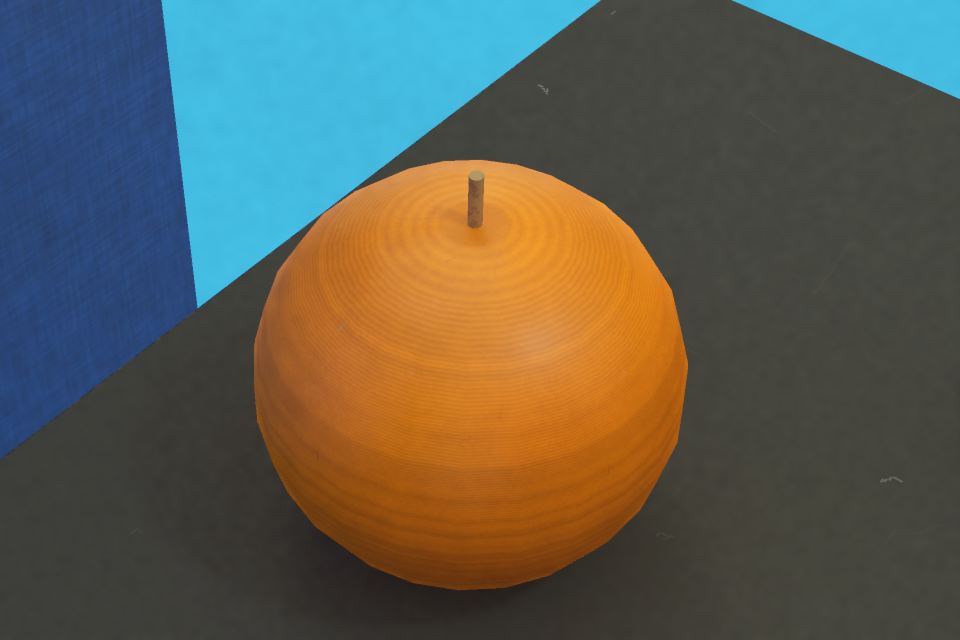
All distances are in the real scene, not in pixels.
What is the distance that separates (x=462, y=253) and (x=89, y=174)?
15.66 inches

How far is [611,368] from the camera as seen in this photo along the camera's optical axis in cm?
28.8

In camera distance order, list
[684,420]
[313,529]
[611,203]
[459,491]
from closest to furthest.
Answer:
[459,491] < [313,529] < [684,420] < [611,203]

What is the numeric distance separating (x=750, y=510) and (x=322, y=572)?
0.082 metres

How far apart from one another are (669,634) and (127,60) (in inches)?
15.45

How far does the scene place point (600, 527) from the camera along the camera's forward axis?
299 mm

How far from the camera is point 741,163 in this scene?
1.368 ft

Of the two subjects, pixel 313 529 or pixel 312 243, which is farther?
pixel 313 529

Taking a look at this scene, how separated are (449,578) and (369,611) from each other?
0.093ft

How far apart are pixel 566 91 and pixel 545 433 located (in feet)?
0.555

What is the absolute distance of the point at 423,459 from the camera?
28.3 centimetres

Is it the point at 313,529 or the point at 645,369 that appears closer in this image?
the point at 645,369

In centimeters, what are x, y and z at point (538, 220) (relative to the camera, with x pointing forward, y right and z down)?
(29.6, 1.0, -1.6)

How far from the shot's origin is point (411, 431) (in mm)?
282

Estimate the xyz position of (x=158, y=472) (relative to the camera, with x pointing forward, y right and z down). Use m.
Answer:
(0.345, -0.062, 0.029)

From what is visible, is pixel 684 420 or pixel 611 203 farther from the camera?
pixel 611 203

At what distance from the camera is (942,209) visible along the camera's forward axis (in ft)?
1.335

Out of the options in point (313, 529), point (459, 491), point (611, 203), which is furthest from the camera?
point (611, 203)

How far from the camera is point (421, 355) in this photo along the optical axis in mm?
281

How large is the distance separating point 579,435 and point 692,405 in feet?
0.265

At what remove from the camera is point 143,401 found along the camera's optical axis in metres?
0.358

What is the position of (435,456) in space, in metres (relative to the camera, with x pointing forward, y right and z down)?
(0.282, -0.007, 0.021)

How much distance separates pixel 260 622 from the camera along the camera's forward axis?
0.321 meters
